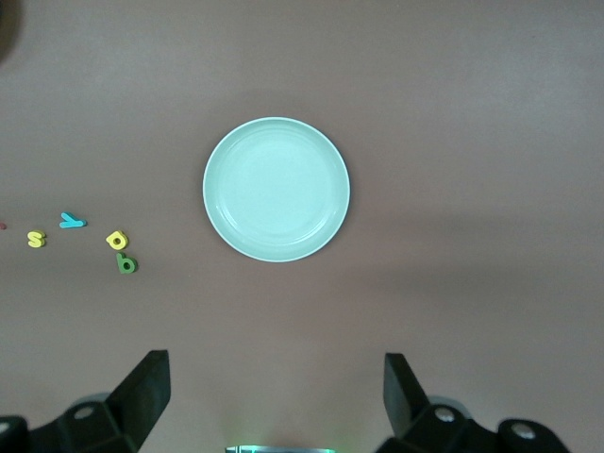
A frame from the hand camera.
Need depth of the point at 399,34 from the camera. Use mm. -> 464
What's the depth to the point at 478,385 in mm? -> 603
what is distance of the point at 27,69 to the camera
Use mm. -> 478
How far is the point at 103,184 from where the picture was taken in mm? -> 518
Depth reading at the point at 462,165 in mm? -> 507
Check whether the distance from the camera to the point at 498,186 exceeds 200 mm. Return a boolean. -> true
